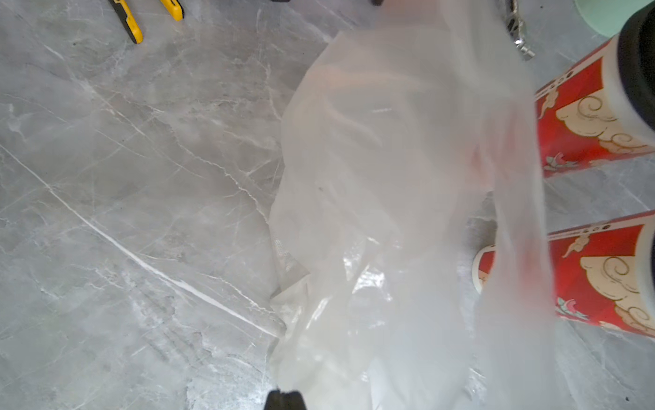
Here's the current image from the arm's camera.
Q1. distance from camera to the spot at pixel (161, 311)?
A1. 26.9 cm.

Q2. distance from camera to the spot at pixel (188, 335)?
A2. 27.1 cm.

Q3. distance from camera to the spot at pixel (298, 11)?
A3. 36.4 cm.

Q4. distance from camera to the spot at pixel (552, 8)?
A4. 46.0 cm.

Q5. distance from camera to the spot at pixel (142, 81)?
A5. 30.4 cm.

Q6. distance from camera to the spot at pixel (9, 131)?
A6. 26.2 cm.

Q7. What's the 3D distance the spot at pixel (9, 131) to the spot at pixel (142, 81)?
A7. 13.0 cm.

